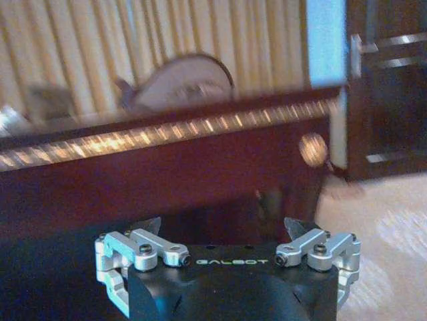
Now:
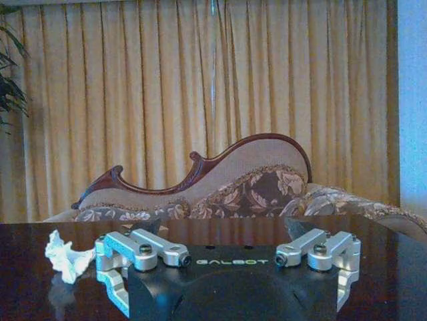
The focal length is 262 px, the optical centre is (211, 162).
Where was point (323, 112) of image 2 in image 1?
[245, 31]
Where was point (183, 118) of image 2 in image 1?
[105, 51]
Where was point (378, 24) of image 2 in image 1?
out of view
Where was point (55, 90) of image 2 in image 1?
out of view
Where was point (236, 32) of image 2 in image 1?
out of view
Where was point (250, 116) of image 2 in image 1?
[175, 42]
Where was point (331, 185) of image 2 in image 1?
hidden
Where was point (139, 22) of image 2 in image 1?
out of view
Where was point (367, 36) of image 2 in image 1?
out of view
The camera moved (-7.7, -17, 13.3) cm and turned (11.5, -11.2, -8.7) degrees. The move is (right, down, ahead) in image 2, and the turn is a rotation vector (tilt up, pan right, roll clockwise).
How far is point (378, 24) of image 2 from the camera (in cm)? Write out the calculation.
Same point in image 1: out of view, so can't triangulate
Depth by eye: about 229.9 cm
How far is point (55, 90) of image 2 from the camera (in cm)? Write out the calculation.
Same point in image 1: out of view, so can't triangulate
Depth by eye: about 235.5 cm
